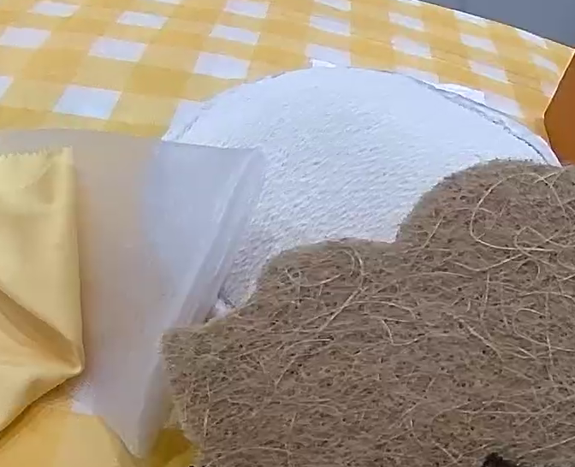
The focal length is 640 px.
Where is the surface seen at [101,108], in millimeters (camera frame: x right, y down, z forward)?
(-96, -66, 316)

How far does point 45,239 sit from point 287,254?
0.361 feet

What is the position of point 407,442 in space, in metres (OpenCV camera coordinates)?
(0.023, 0.040, 0.116)

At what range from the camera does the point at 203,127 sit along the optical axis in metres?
0.228

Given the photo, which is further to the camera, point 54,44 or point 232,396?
point 54,44

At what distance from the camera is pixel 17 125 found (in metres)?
0.294

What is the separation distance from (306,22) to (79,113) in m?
0.202

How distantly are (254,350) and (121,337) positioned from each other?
2.92 inches

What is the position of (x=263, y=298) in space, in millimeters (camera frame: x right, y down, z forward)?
(-5, 14, 137)

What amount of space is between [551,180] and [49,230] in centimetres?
16.1

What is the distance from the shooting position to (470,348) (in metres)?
0.121

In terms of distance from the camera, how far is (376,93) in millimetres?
221

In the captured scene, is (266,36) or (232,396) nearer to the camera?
(232,396)

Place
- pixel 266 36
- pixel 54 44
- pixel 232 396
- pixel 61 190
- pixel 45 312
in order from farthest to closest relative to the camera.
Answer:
1. pixel 266 36
2. pixel 54 44
3. pixel 61 190
4. pixel 45 312
5. pixel 232 396

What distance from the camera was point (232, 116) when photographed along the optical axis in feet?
0.742

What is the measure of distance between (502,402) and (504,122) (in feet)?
0.385

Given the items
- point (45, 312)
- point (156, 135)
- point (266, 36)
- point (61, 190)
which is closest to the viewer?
point (45, 312)

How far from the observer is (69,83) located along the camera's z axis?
33.0 centimetres

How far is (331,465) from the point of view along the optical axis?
118mm

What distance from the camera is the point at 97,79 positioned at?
337 mm

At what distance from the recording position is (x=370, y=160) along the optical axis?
0.669ft

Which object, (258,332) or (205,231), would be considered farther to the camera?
(205,231)

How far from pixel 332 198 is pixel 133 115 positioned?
158mm
